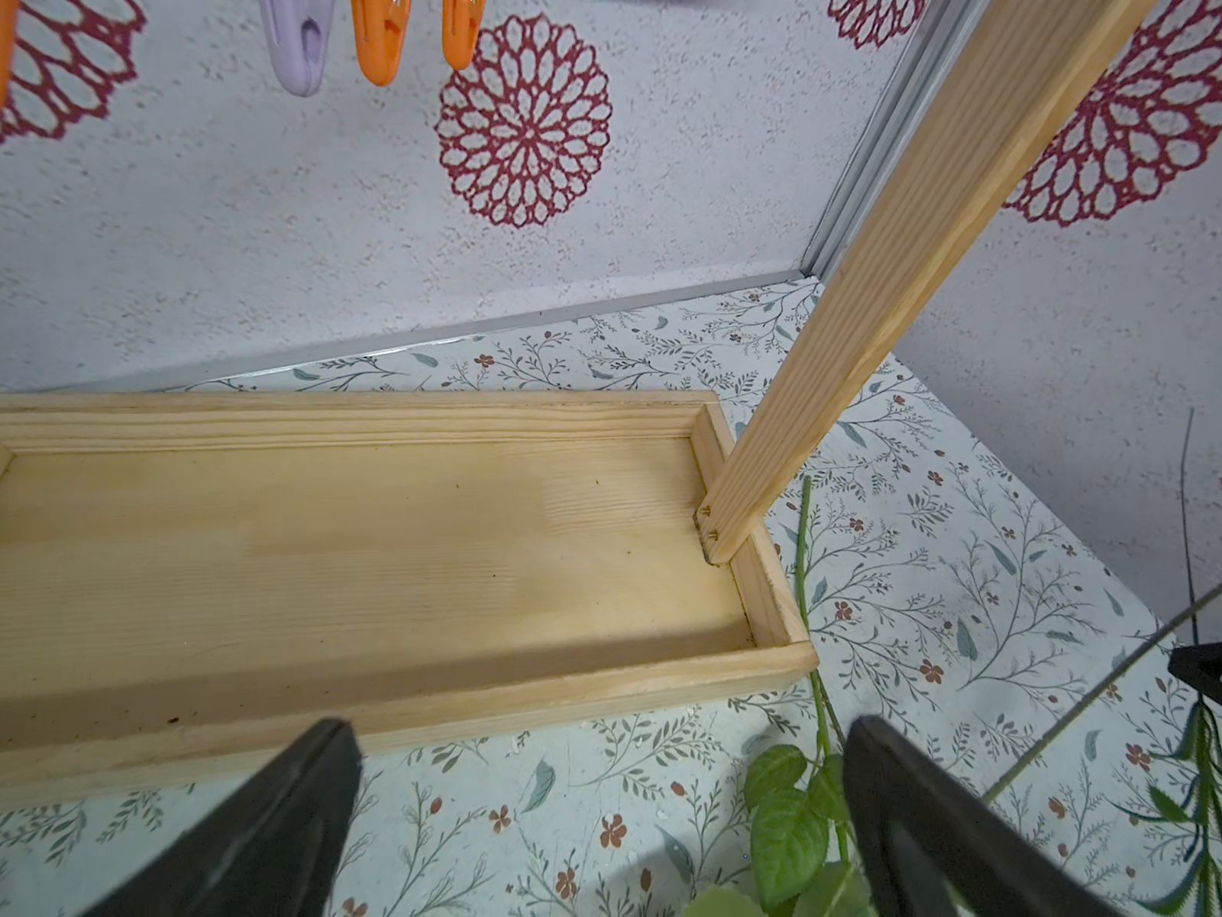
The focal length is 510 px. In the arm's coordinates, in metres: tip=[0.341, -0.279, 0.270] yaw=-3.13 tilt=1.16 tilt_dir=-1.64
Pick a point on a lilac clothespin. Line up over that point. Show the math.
Lilac clothespin: at (294, 71)
Spot straight below the gripper: (529, 851)
Offset right in the picture ≈ -0.123 m
Offset up in the picture ≈ 0.201 m
Picture right, in the arm's axes = (cos(yaw), sin(yaw)) = (cos(-3.13), sin(-3.13)) = (-1.000, -0.012)
Picture up, in the arm's axes = (-sin(yaw), cos(yaw)) = (0.012, -1.000)
Move = offset right × picture right + offset up × picture up = -0.123 × (-1.000, -0.012) + 0.201 × (0.012, -1.000) = (0.125, -0.200) m
Target = tip + move = (0.341, -0.279) + (0.125, -0.200) = (0.466, -0.479) m
Length of the move = √(0.125² + (-0.200)²) = 0.236 m
Already lined up (within 0.02 m)? 0.236 ≥ 0.02, so no
